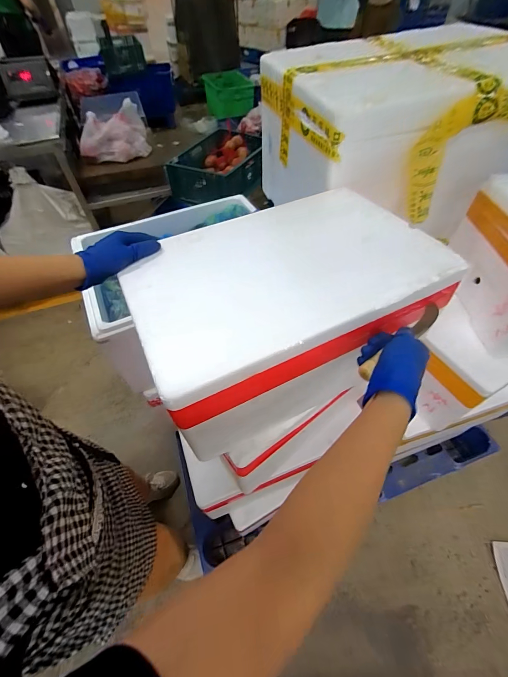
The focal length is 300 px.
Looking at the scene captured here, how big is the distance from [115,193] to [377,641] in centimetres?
231.6

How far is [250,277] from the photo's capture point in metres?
0.429

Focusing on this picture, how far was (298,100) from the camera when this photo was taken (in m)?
0.611

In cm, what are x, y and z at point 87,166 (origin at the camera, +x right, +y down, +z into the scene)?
(-96.5, -99.4, 171.6)

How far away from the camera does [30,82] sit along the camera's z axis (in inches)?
67.88

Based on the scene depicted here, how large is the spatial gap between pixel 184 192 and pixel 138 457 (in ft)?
4.929

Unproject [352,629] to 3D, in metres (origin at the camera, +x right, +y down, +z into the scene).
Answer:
(0.322, 0.950, 0.969)

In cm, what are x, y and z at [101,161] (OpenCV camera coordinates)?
(-88.0, -101.9, 171.0)

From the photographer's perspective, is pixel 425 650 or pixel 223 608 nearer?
pixel 223 608

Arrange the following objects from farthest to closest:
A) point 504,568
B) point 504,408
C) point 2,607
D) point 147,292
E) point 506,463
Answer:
point 506,463, point 504,568, point 504,408, point 147,292, point 2,607

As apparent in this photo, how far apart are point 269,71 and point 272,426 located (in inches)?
34.36

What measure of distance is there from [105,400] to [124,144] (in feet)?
4.584

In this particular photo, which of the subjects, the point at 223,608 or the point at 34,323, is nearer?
the point at 223,608

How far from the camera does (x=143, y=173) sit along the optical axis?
1.721 metres

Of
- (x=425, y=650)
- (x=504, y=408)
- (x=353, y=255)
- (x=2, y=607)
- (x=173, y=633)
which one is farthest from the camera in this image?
(x=425, y=650)

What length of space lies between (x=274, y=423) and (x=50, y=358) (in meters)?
1.684

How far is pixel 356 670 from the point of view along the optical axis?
35.76 inches

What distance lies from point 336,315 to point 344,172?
355mm

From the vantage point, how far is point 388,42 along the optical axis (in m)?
0.731

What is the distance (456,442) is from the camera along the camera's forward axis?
4.171ft

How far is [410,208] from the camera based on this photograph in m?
0.615

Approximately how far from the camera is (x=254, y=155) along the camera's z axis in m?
1.842

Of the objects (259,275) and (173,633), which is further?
(259,275)
